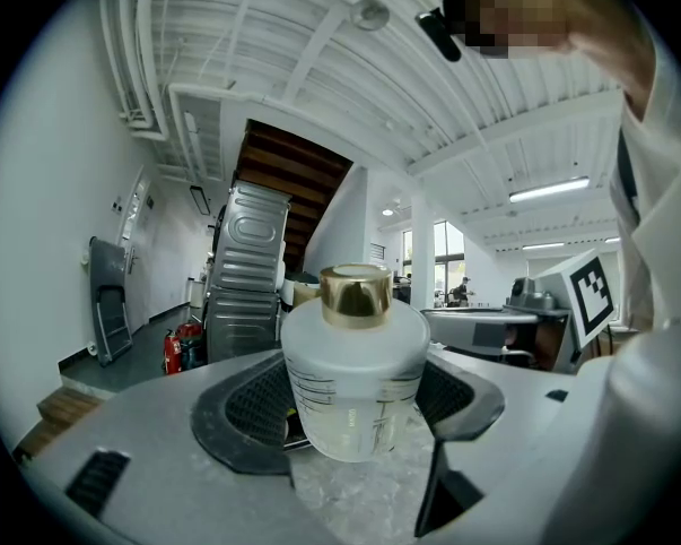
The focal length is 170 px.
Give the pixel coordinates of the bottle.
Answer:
(354, 371)

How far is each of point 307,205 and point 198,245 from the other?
12.692ft

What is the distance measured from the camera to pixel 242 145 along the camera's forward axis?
1.38m

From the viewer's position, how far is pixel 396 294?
210.7 centimetres

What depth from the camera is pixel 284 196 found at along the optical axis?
4.377ft

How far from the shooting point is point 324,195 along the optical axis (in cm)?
223.7

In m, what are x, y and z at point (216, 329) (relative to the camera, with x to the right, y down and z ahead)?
(-0.890, 0.410, 1.044)

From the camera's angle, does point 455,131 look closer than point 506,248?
Yes

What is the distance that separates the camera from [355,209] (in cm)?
189.9

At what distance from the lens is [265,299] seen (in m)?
1.25

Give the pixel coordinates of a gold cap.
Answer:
(356,296)

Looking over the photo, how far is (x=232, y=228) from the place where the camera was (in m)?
1.12

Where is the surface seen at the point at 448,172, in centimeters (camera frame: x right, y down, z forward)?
(146.3, -136.2, 185.8)

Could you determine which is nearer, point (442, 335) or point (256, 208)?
point (442, 335)

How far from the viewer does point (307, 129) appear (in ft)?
4.23

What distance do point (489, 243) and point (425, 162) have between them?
3.83 m

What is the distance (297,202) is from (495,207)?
3465 millimetres

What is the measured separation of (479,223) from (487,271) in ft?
10.44

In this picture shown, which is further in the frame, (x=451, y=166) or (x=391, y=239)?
(x=391, y=239)
